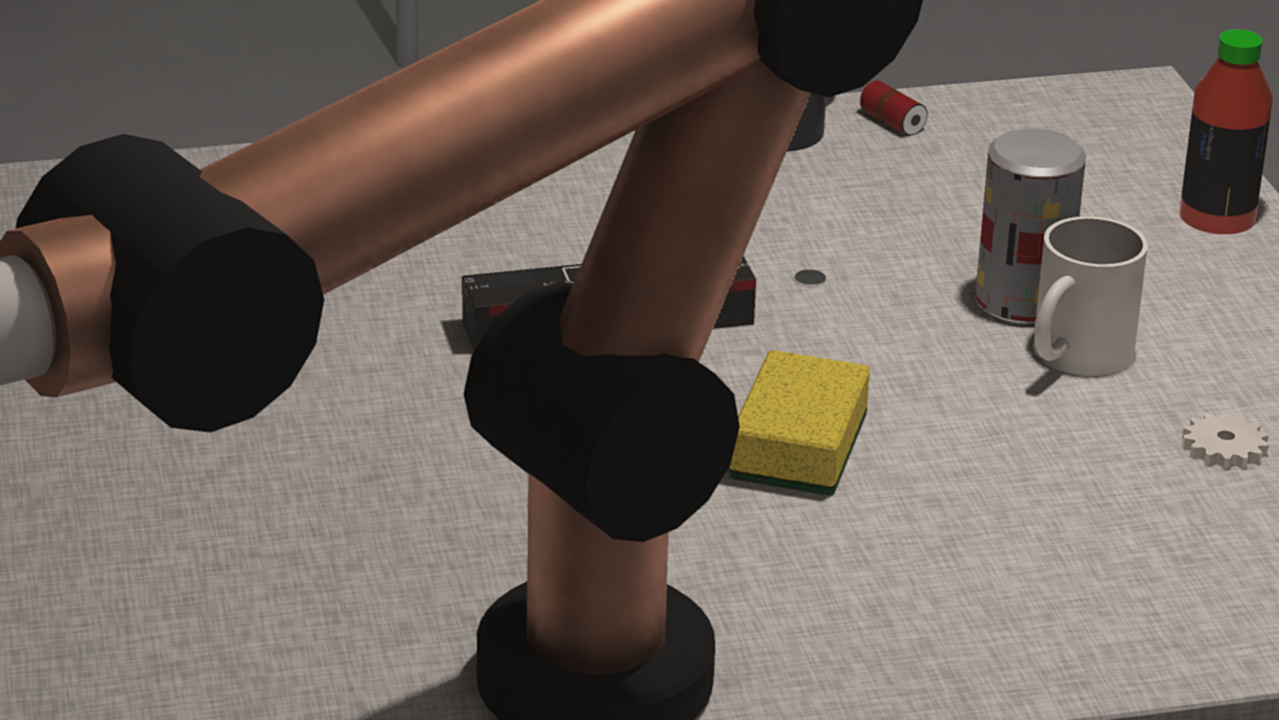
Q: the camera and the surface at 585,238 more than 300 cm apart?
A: No
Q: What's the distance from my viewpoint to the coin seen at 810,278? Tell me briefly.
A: Around 227 cm.
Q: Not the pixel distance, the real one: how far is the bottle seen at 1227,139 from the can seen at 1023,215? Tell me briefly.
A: Estimated: 21 cm.
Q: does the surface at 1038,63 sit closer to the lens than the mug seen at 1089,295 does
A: No
